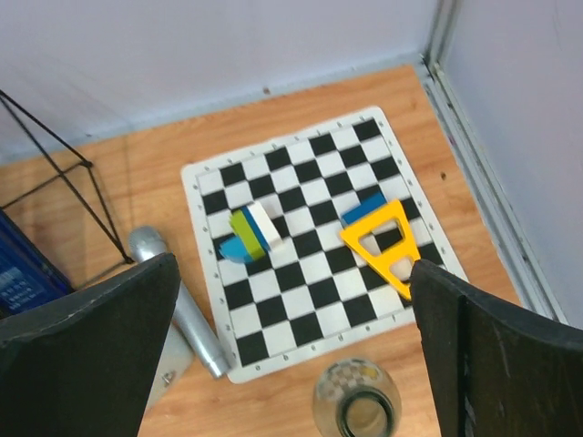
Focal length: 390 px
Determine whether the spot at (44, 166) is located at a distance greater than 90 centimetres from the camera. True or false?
False
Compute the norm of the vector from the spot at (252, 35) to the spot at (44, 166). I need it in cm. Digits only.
40.9
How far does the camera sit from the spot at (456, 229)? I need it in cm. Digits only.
53.9
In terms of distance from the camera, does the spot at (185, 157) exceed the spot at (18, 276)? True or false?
True
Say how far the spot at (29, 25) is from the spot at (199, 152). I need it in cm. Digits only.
26.7
